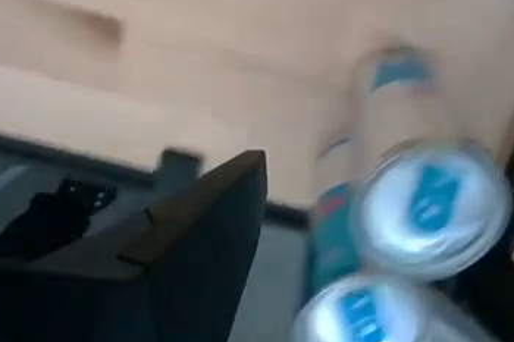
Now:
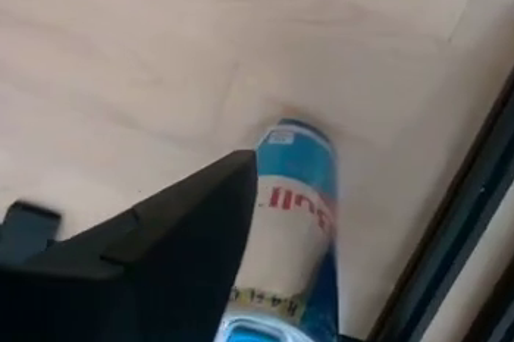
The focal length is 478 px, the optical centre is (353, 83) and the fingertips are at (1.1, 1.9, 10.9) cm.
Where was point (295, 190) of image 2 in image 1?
[413, 85]
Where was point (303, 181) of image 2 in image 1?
[418, 80]
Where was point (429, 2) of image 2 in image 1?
out of view
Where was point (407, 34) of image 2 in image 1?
out of view
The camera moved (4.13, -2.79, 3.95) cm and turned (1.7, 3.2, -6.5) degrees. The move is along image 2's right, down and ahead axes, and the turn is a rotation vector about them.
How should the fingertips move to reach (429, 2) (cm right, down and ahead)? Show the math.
Same point in image 1: out of view, so can't triangulate
Estimated depth ~ 23.0 cm
Right of the camera = (x - centre x) * depth / focal length = (429 - 353) * 23.0 / 478 = 3.7 cm
Down from the camera = (y - centre y) * depth / focal length = (2 - 83) * 23.0 / 478 = -3.9 cm
Offset = (right, down, depth) - fingertips = (3.7, -3.9, 23.0) - (1.1, 1.9, 10.9) = (2.6, -5.8, 12.1) cm
Between the fingers? no
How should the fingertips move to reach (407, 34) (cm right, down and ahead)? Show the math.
Same point in image 1: out of view, so can't triangulate
Estimated depth ~ 23.5 cm
Right of the camera = (x - centre x) * depth / focal length = (407 - 353) * 23.5 / 478 = 2.7 cm
Down from the camera = (y - centre y) * depth / focal length = (34 - 83) * 23.5 / 478 = -2.4 cm
Offset = (right, down, depth) - fingertips = (2.7, -2.4, 23.5) - (1.1, 1.9, 10.9) = (1.6, -4.3, 12.6) cm
Between the fingers? no
